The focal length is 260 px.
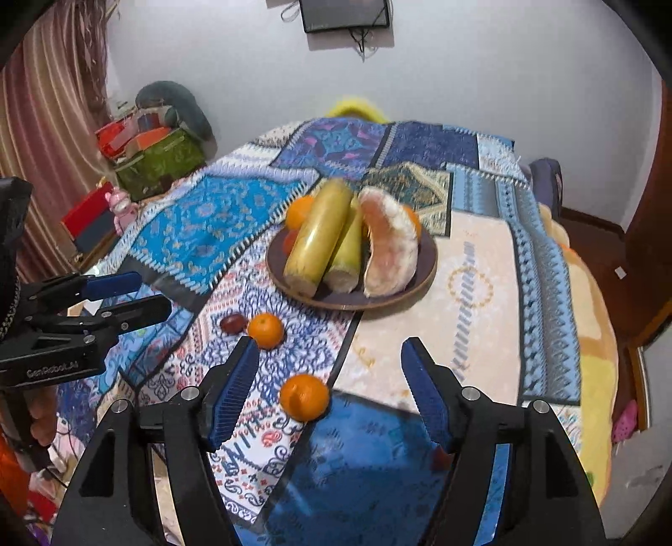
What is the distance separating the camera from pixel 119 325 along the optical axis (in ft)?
0.366

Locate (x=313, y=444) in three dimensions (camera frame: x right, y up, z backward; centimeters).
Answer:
(-1.1, -12.6, -16.6)

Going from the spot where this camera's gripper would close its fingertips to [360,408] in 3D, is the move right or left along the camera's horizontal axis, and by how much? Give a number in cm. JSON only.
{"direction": "right", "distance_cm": 2.4}

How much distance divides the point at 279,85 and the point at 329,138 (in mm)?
939

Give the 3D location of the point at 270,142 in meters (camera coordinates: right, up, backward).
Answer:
(-0.132, 0.309, -0.525)

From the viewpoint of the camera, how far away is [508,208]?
1.137 feet

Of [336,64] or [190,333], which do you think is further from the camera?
[336,64]

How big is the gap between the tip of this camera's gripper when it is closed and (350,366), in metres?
0.090

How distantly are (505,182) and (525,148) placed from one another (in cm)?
108.5

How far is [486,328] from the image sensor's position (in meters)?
0.215

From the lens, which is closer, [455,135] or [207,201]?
[207,201]

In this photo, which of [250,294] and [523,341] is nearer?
[523,341]

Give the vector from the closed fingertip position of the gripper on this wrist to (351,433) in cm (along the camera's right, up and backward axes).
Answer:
(1.7, -8.1, -4.2)

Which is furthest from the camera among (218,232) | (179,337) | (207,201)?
(207,201)

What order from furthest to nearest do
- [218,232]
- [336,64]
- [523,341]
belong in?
1. [336,64]
2. [218,232]
3. [523,341]

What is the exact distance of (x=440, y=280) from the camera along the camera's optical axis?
26.0cm

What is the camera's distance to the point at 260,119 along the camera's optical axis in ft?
4.108

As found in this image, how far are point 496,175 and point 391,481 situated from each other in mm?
501

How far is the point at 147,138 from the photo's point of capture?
1021mm

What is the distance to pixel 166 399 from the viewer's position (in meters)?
0.195

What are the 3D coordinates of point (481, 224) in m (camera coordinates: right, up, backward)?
(0.214, 0.075, -0.313)

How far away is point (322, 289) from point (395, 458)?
0.546ft

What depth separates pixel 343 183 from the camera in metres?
0.240

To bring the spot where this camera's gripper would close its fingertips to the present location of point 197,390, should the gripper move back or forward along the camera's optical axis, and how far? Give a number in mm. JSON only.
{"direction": "back", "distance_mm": 55}

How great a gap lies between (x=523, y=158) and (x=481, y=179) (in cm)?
111.7

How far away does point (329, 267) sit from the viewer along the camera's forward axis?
23.9 cm

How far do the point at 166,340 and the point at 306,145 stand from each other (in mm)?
448
